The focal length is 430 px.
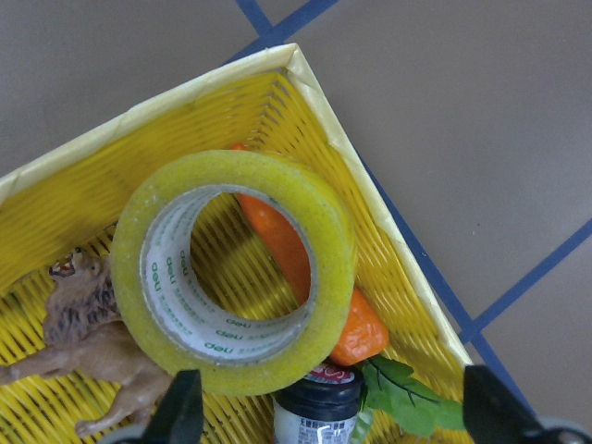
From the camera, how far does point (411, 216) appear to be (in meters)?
0.280

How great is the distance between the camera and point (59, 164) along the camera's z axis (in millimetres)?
177

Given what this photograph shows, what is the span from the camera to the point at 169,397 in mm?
126

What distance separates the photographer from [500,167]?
290mm

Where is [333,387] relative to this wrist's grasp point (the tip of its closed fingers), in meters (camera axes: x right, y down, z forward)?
(0.007, 0.028, 0.065)

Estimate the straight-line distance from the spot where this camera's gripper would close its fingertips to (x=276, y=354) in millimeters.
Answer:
34

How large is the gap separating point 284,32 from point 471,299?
0.695ft

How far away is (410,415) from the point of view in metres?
0.233

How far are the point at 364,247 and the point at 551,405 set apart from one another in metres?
0.209

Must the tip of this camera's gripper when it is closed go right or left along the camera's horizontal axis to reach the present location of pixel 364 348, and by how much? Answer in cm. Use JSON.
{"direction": "right", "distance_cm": 2.4}

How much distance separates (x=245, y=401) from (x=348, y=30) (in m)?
0.235

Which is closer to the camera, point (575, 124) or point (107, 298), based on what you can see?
point (107, 298)

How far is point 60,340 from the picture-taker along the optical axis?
8.08 inches

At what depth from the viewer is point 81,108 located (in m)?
0.235

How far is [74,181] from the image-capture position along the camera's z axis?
0.189 m

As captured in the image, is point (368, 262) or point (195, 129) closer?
point (195, 129)

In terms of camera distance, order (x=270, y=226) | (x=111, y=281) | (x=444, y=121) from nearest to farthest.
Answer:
(x=111, y=281) < (x=270, y=226) < (x=444, y=121)

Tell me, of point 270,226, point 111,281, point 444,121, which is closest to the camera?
point 111,281

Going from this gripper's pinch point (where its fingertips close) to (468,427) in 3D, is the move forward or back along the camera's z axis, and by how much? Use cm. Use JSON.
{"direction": "back", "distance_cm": 1.8}

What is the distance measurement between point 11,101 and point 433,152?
0.811 ft

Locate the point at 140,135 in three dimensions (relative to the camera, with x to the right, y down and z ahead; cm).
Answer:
(-6.9, -3.9, 19.0)

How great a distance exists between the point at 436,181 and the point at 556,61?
12.0cm

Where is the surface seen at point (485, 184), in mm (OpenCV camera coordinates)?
(127, -26, 289)

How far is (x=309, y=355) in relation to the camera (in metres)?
0.184

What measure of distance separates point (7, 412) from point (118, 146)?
0.537 ft

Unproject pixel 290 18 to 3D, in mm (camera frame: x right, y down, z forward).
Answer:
(-4, -121, 254)
